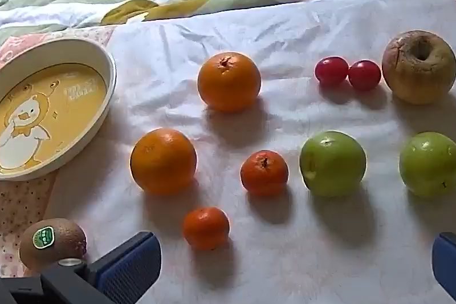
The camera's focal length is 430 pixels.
**Question:** In the camera view, does sliding the kiwi away from the green apple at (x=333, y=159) mean moving it right or left?
**Answer:** left

**Question:** False or true: from the camera, it is false that the green apple is right of the kiwi?
**Answer:** false

